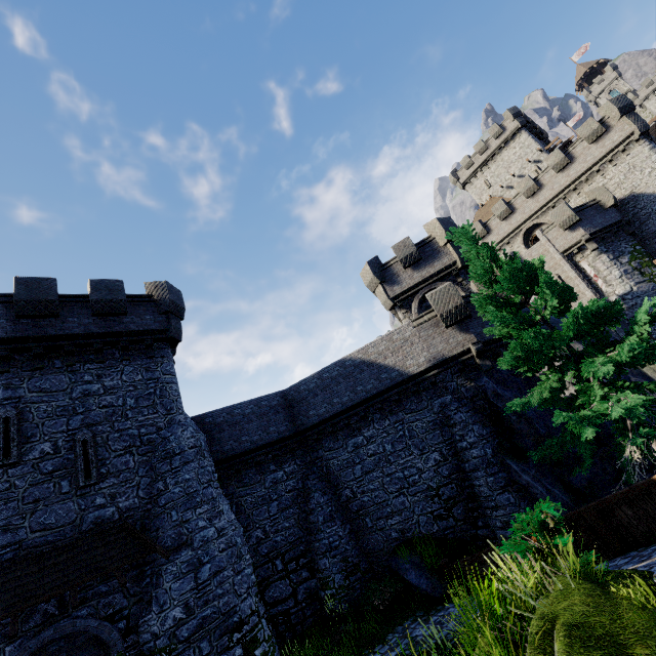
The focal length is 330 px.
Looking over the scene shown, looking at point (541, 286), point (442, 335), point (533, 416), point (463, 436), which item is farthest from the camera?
point (442, 335)

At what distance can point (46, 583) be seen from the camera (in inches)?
384

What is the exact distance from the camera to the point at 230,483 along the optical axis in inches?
649

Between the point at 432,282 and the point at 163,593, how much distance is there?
1997cm

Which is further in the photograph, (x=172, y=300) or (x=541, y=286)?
(x=172, y=300)

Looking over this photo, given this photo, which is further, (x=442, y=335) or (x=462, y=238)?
(x=442, y=335)

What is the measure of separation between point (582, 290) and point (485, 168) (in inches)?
1173

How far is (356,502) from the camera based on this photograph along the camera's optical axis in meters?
16.6

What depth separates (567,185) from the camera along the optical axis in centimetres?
3042

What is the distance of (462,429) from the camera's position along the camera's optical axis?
1479cm

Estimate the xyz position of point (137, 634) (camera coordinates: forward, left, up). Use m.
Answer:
(10.67, 6.19, -9.99)

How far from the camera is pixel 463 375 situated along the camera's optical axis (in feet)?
51.4

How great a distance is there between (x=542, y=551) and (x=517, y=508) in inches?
323

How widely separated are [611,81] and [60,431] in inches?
4483

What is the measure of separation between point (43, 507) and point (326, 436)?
1181 centimetres

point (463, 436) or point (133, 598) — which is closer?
point (133, 598)

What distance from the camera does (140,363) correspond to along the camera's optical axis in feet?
50.1

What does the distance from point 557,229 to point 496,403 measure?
2150 cm

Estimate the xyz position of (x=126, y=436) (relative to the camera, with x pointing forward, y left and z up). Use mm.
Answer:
(13445, 8256, -4433)

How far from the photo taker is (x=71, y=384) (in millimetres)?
13406

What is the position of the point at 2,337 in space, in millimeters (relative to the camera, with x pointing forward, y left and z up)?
(12625, 12526, -375)

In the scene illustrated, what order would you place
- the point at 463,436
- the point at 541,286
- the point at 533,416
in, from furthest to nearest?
the point at 463,436 → the point at 533,416 → the point at 541,286

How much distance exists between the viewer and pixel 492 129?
46281 millimetres
